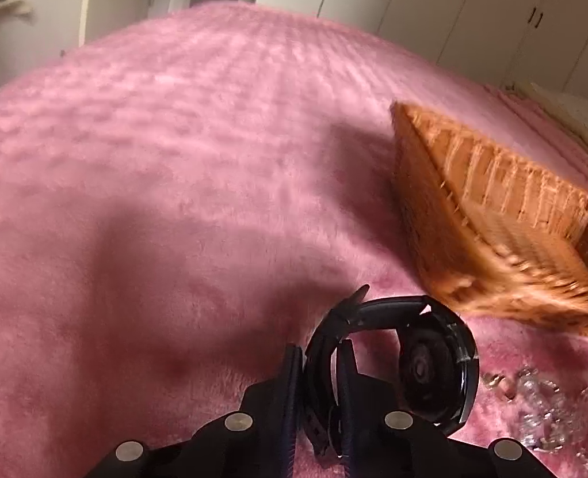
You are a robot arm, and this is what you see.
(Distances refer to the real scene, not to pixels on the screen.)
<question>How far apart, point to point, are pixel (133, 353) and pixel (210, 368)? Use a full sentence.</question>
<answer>The Euclidean distance from pixel (133, 353) to pixel (210, 368) measures 0.03 m.</answer>
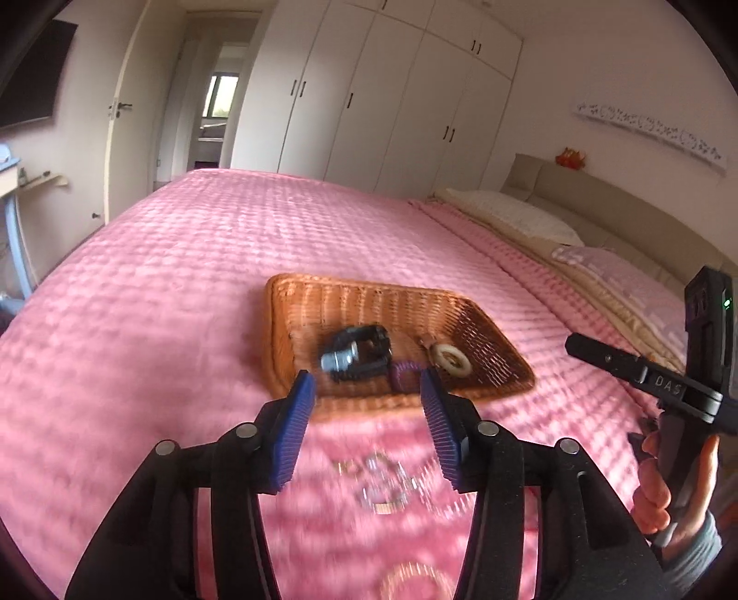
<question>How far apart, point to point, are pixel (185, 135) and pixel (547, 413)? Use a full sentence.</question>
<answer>The Euclidean distance from pixel (185, 135) to pixel (547, 413) measures 4.10 m.</answer>
